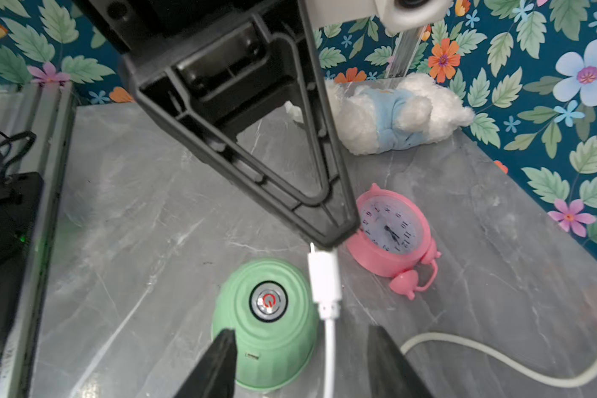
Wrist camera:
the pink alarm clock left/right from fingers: 12.4 centimetres right.
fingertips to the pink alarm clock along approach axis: 23.2 centimetres.
